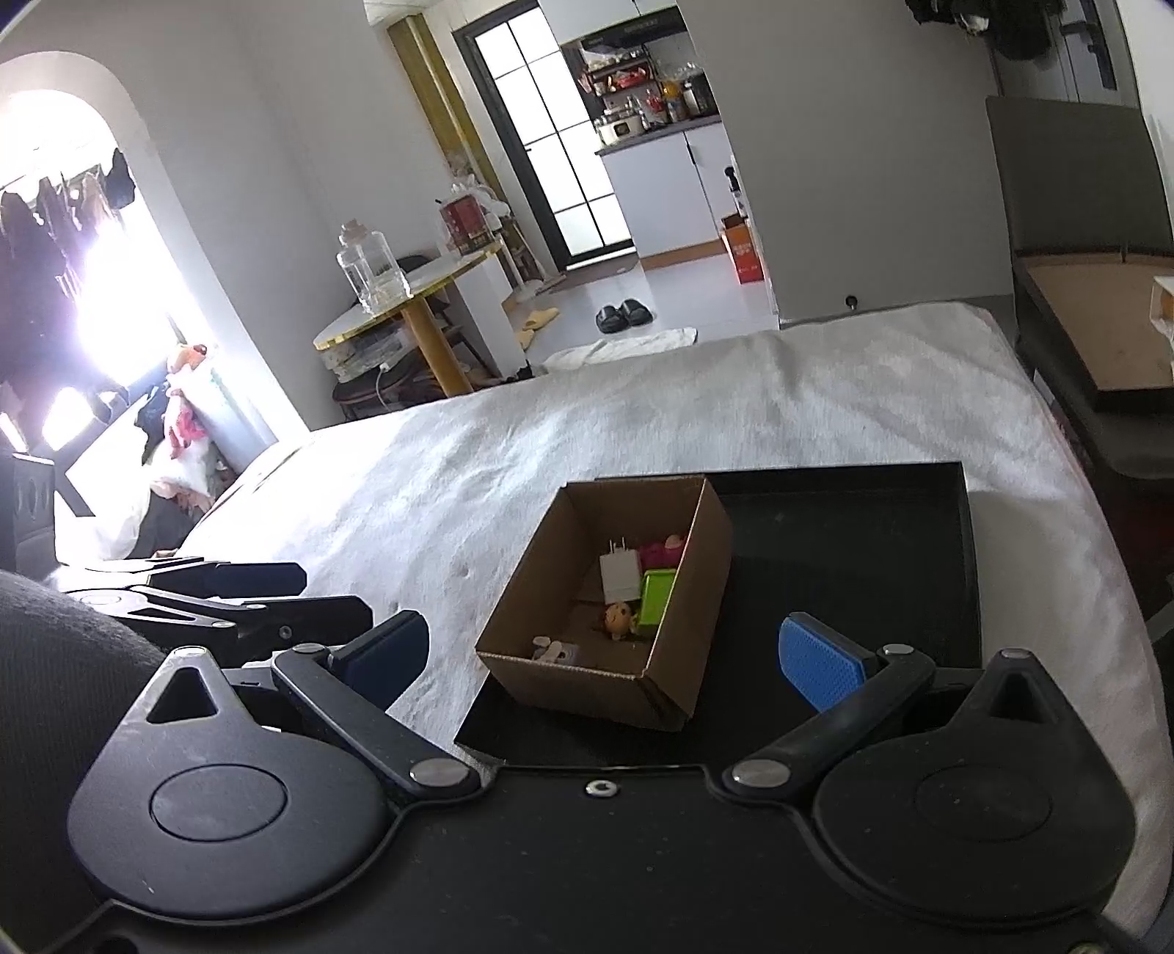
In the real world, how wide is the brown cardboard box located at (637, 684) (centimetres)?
17.0 centimetres.
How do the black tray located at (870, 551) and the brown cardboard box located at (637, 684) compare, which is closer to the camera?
The brown cardboard box.
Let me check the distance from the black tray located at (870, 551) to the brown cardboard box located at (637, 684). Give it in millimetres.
239 millimetres.
